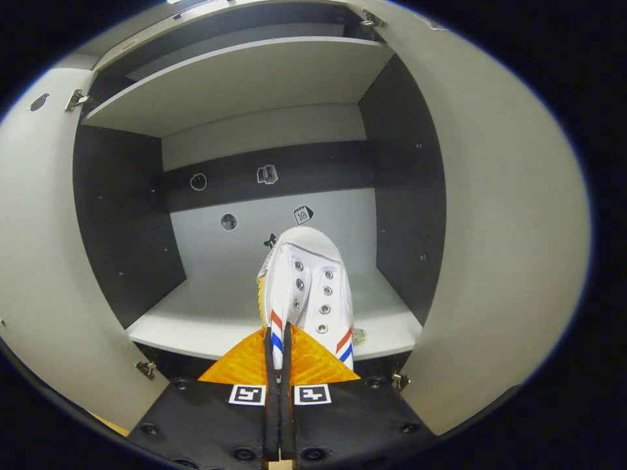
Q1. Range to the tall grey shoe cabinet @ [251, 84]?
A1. 25.5 centimetres

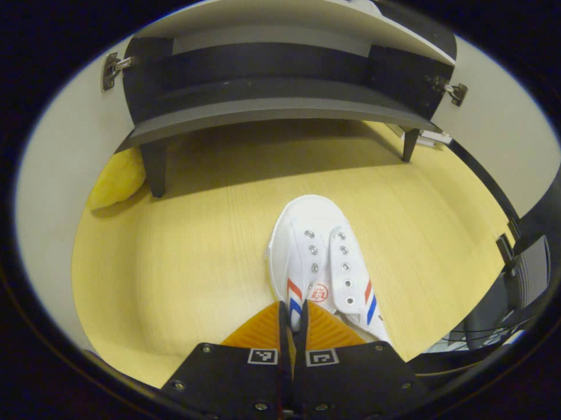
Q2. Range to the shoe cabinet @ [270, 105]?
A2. 16.3 centimetres

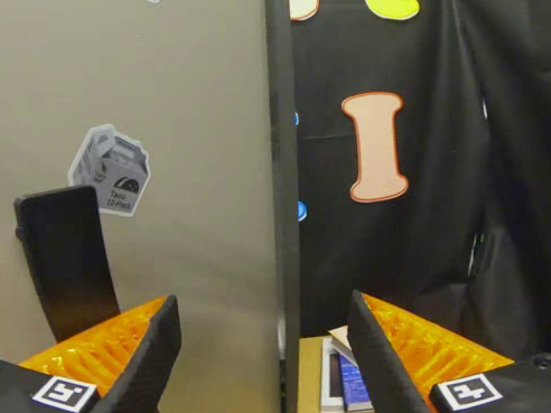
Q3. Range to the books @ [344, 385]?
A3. 59.3 centimetres

